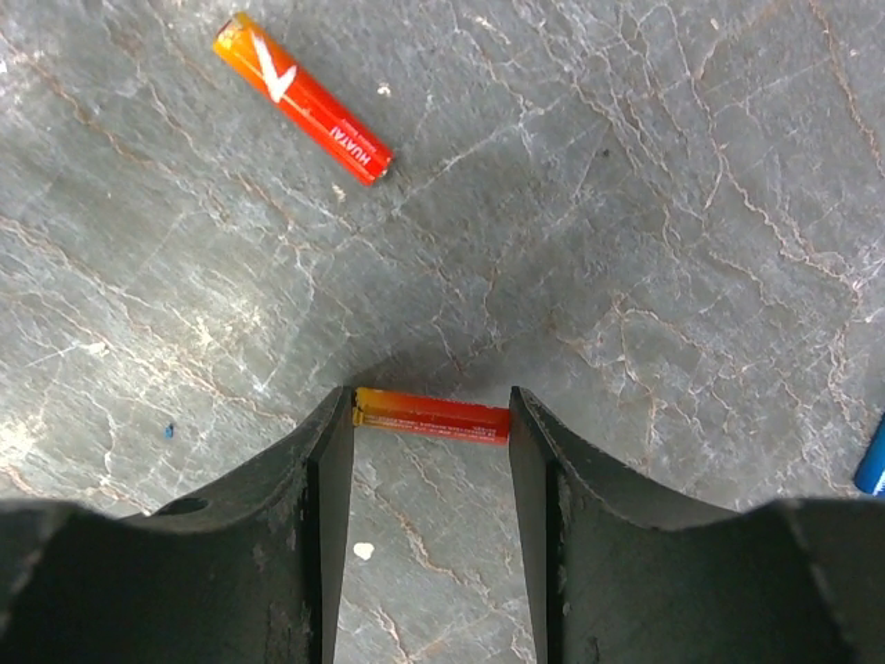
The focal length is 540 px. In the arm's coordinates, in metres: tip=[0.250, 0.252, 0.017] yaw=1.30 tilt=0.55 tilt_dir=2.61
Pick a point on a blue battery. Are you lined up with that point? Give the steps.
Blue battery: pixel (871, 471)
Spot straight below the gripper: (431, 399)
Gap right in the image ≈ 0.157 m
Gap up in the image ≈ -0.043 m
Image right, in the arm's axes = (cos(yaw), sin(yaw)) = (cos(1.30), sin(1.30)) = (0.267, 0.964)
Image up, in the arm's axes = (-sin(yaw), cos(yaw)) = (-0.964, 0.267)
Move = gap right × image right + gap up × image up = 0.157 × (0.267, 0.964) + (-0.043) × (-0.964, 0.267) = (0.083, 0.140) m
New position = tip + move = (0.250, 0.252) + (0.083, 0.140) = (0.333, 0.392) m
Length of the move = √(0.083² + 0.140²) = 0.163 m
Lined up (within 0.02 m)? 0.163 ≥ 0.02, so no
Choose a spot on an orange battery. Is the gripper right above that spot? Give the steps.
Orange battery: pixel (244, 44)
Spot straight below the gripper: (431, 399)
Gap right in the image ≈ -0.039 m
Gap up in the image ≈ 0.087 m
Image right, in the arm's axes = (cos(yaw), sin(yaw)) = (cos(1.30), sin(1.30)) = (0.267, 0.964)
Image up, in the arm's axes = (-sin(yaw), cos(yaw)) = (-0.964, 0.267)
Move = gap right × image right + gap up × image up = -0.039 × (0.267, 0.964) + 0.087 × (-0.964, 0.267) = (-0.094, -0.014) m
New position = tip + move = (0.250, 0.252) + (-0.094, -0.014) = (0.156, 0.238) m
Length of the move = √((-0.094)² + (-0.014)²) = 0.095 m
Lined up (within 0.02 m)? 0.095 ≥ 0.02, so no
